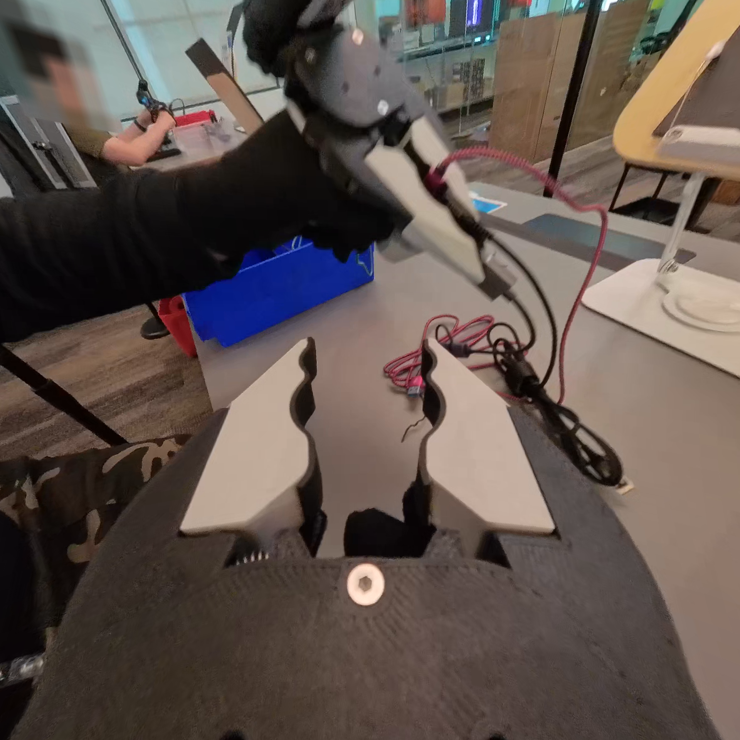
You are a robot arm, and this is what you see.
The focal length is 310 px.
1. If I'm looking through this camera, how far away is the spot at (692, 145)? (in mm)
284
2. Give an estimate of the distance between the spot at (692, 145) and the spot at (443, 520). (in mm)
423
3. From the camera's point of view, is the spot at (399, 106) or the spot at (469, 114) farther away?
spot at (469, 114)
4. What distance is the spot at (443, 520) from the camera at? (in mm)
72
